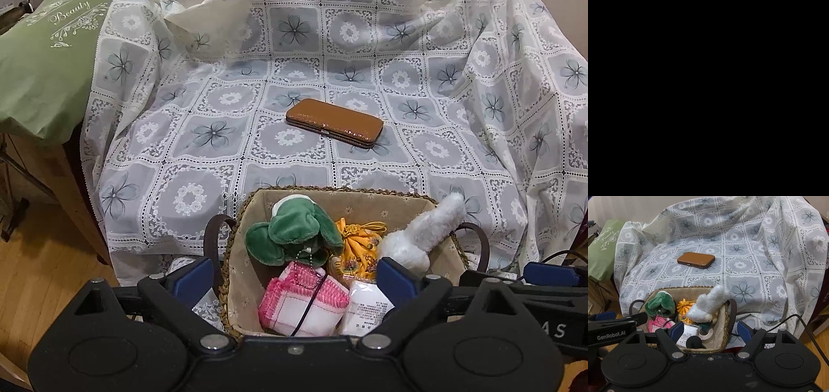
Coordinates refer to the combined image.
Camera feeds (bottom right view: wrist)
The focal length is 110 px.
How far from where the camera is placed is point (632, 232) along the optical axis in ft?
1.500

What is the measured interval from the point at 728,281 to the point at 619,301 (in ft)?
1.466

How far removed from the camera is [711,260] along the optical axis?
399 mm

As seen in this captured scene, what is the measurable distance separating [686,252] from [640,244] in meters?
0.339

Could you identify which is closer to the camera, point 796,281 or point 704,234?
point 796,281

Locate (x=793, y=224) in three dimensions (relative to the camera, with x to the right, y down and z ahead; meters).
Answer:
(0.243, -0.208, 0.215)

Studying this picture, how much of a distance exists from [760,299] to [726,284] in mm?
107

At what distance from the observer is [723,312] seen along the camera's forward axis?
249mm

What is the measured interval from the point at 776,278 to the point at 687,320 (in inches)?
11.66

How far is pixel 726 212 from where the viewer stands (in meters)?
0.464

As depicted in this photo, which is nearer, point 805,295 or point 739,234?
point 805,295

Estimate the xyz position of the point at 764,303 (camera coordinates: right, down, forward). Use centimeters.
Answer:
(14.9, 2.4, 29.6)

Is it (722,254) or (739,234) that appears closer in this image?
(722,254)

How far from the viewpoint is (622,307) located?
0.363m

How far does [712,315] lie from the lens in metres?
0.264

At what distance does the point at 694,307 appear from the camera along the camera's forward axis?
25.2 cm

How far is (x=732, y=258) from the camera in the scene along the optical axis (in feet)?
1.402
